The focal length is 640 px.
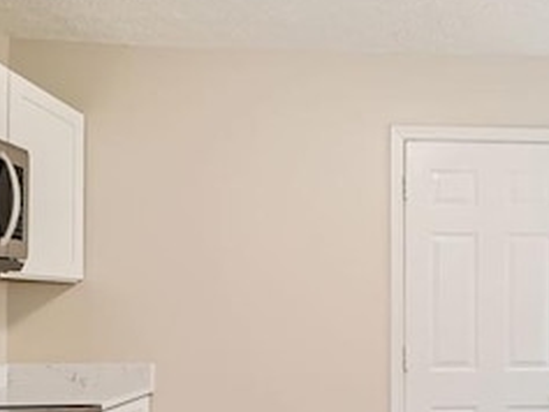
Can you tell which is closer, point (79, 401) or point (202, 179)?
point (79, 401)

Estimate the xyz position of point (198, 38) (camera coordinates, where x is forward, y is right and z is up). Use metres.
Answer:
(3.24, -0.30, 0.73)

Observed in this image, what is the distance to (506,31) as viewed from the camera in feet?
9.24

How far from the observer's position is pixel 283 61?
3268 mm

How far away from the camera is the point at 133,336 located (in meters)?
3.17

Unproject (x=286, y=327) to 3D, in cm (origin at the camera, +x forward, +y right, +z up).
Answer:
(306, 7, -58)

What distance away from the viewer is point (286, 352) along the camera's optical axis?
3045 mm

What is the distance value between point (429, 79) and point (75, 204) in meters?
1.72

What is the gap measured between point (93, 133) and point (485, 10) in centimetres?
186

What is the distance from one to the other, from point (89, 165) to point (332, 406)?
158 centimetres

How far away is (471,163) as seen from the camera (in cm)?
302

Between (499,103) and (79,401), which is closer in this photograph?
(79,401)

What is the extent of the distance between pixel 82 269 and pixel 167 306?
41 cm

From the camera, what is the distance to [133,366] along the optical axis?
313cm

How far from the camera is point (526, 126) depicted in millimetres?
3020

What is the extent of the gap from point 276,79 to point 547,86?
1.31m

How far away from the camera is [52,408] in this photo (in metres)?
2.36

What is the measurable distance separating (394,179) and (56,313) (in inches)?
65.9

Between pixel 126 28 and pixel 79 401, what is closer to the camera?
pixel 79 401

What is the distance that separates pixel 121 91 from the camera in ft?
11.0

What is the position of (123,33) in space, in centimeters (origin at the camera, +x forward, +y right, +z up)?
(327, -61, 73)
